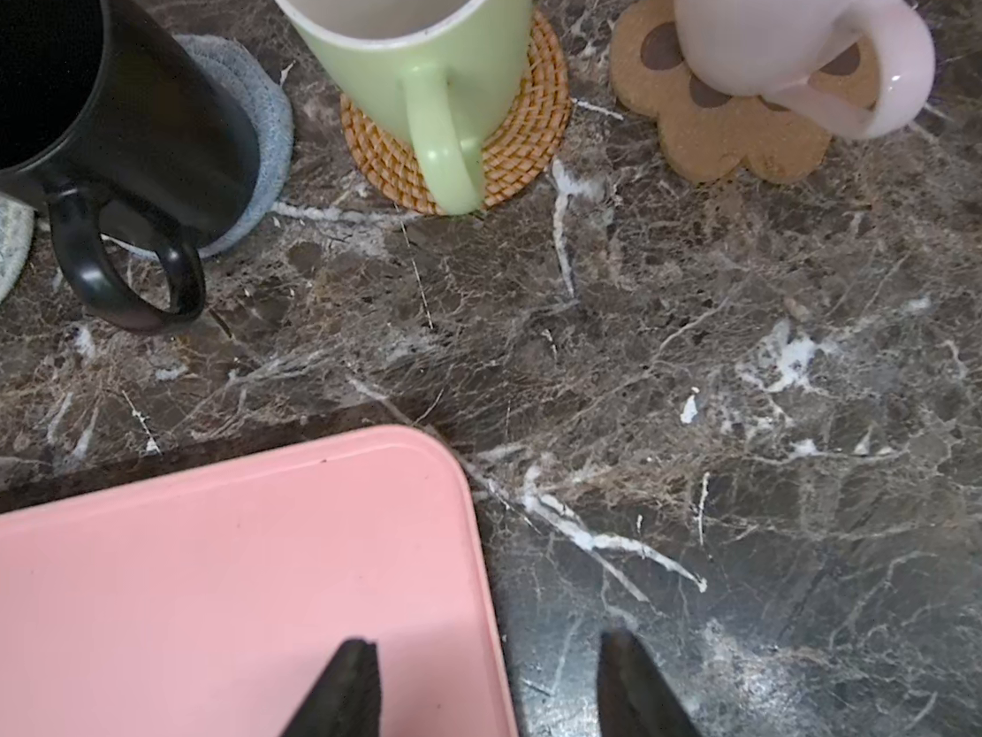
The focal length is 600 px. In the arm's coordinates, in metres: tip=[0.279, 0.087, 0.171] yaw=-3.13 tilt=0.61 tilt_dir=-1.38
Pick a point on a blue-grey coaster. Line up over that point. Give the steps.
Blue-grey coaster: pixel (265, 104)
Spot straight below the gripper: (535, 511)
Offset right in the picture ≈ -0.127 m
Offset up in the picture ≈ 0.172 m
Picture right, in the arm's axes = (cos(yaw), sin(yaw)) = (cos(-3.13), sin(-3.13)) = (-1.000, -0.012)
Picture up, in the arm's axes = (-sin(yaw), cos(yaw)) = (0.012, -1.000)
Move = offset right × picture right + offset up × picture up = -0.127 × (-1.000, -0.012) + 0.172 × (0.012, -1.000) = (0.129, -0.170) m
New position = tip + move = (0.279, 0.087) + (0.129, -0.170) = (0.408, -0.083) m
Distance to move = √(0.129² + (-0.170)²) = 0.213 m
Lined up before the move (within 0.02 m)? 0.213 ≥ 0.02, so no
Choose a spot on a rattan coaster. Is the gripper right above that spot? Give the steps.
Rattan coaster: pixel (537, 104)
Spot straight below the gripper: (535, 511)
Offset right in the picture ≈ 0.001 m
Offset up in the picture ≈ 0.168 m
Picture right, in the arm's axes = (cos(yaw), sin(yaw)) = (cos(-3.13), sin(-3.13)) = (-1.000, -0.012)
Picture up, in the arm's axes = (-sin(yaw), cos(yaw)) = (0.012, -1.000)
Move = offset right × picture right + offset up × picture up = 0.001 × (-1.000, -0.012) + 0.168 × (0.012, -1.000) = (0.001, -0.168) m
New position = tip + move = (0.279, 0.087) + (0.001, -0.168) = (0.280, -0.081) m
Distance to move = √(0.001² + (-0.168)²) = 0.168 m
Lined up (within 0.02 m)? 0.168 ≥ 0.02, so no
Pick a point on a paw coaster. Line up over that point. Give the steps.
Paw coaster: pixel (715, 126)
Spot straight below the gripper: (535, 511)
Offset right in the picture ≈ 0.078 m
Offset up in the picture ≈ 0.155 m
Picture right, in the arm's axes = (cos(yaw), sin(yaw)) = (cos(-3.13), sin(-3.13)) = (-1.000, -0.012)
Picture up, in the arm's axes = (-sin(yaw), cos(yaw)) = (0.012, -1.000)
Move = offset right × picture right + offset up × picture up = 0.078 × (-1.000, -0.012) + 0.155 × (0.012, -1.000) = (-0.076, -0.156) m
New position = tip + move = (0.279, 0.087) + (-0.076, -0.156) = (0.203, -0.069) m
Distance to move = √((-0.076)² + (-0.156)²) = 0.174 m
Lined up before the move (within 0.02 m)? 0.174 ≥ 0.02, so no
